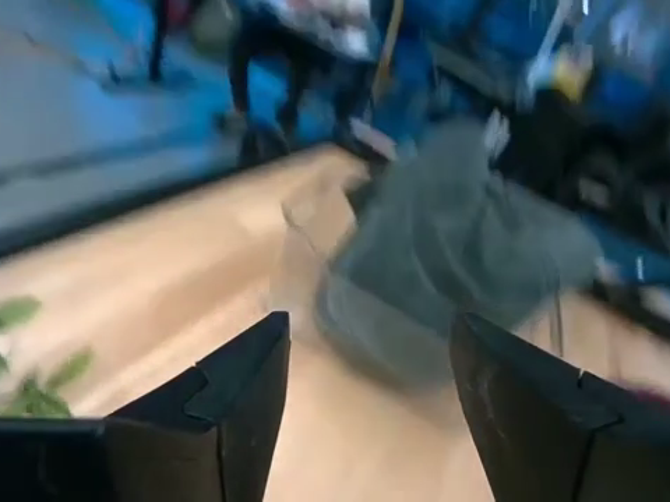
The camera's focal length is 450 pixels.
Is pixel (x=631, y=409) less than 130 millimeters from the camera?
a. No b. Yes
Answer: b
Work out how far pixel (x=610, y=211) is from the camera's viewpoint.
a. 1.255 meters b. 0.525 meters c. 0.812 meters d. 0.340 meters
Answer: b
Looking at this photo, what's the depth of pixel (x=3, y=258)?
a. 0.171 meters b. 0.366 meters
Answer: b
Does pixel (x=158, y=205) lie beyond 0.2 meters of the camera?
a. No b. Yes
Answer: b
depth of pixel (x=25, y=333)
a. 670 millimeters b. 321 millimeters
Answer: b
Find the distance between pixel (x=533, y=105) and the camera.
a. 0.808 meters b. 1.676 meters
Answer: a
